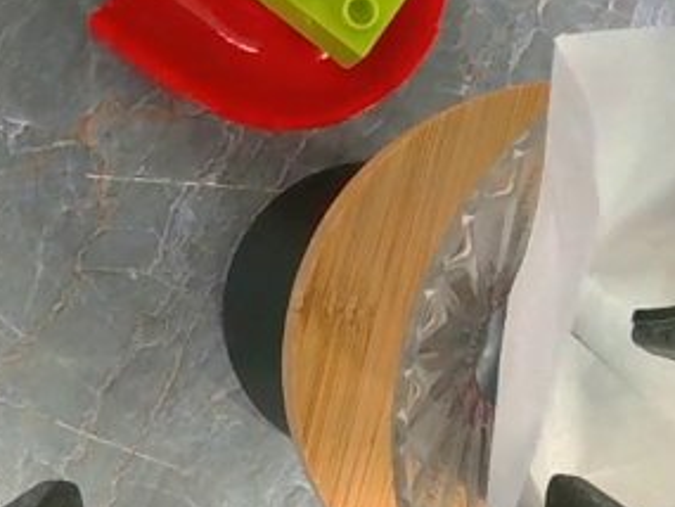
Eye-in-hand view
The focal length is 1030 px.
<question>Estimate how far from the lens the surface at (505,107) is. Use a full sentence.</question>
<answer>The surface at (505,107) appears at a camera distance of 180mm.</answer>
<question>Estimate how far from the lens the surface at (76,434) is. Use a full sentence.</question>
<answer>The surface at (76,434) appears at a camera distance of 303mm.</answer>
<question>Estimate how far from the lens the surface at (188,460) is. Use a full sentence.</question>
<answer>The surface at (188,460) appears at a camera distance of 310mm.</answer>
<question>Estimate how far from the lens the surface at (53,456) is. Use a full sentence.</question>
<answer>The surface at (53,456) appears at a camera distance of 301mm.</answer>
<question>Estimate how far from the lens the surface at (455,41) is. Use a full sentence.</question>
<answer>The surface at (455,41) appears at a camera distance of 328mm.</answer>
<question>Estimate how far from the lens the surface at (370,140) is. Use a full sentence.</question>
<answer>The surface at (370,140) appears at a camera distance of 322mm.</answer>
